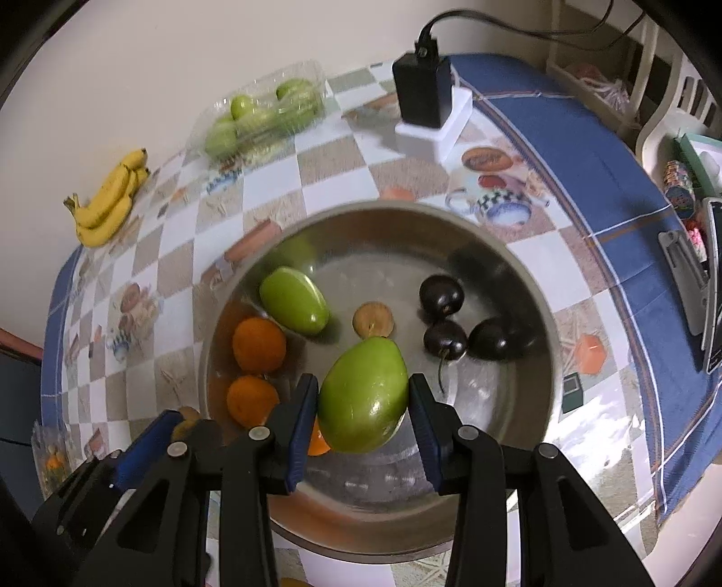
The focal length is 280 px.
Hey, the place where the bowl at pixel (x=533, y=289) is: how would the mango at pixel (x=363, y=402) have to move to get there, in the camera's left/right, up/down and forward/back?
Right: 0.101 m, up: 0.048 m, forward: 0.038 m
Please say whether the mango is too wide for gripper fingers that open to 0.02 m. True or false?
True
